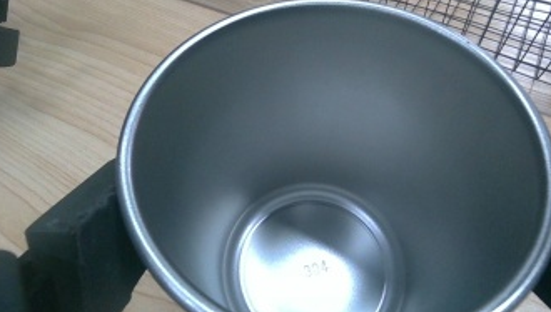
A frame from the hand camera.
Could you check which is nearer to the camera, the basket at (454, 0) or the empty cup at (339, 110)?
The empty cup
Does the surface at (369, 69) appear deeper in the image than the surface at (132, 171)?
Yep
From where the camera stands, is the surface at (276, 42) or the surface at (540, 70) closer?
The surface at (276, 42)
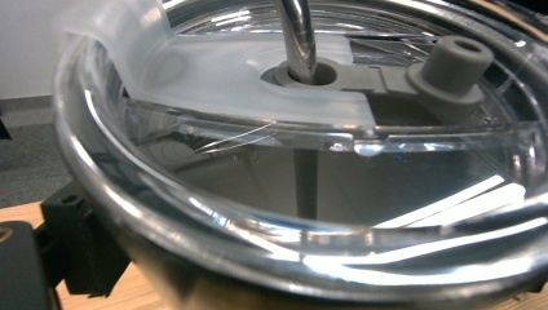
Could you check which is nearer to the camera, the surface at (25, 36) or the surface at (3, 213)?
The surface at (3, 213)
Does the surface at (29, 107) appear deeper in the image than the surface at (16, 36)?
Yep
